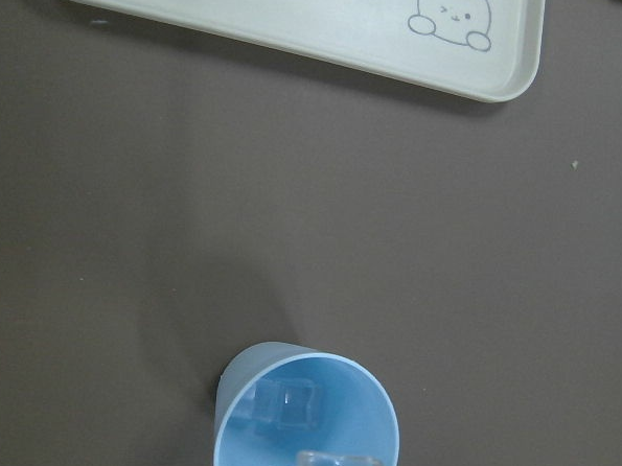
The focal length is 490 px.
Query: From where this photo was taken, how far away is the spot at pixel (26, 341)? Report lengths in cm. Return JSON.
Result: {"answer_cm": 23.7}
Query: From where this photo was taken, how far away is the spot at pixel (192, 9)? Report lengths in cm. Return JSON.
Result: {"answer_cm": 26.3}
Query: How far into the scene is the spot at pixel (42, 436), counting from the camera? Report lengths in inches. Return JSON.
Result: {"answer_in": 9.3}
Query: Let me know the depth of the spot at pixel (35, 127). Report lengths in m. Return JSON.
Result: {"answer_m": 0.241}
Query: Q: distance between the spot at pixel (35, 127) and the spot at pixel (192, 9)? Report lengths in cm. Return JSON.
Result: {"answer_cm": 10.3}
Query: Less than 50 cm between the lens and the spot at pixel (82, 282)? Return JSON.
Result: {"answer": true}
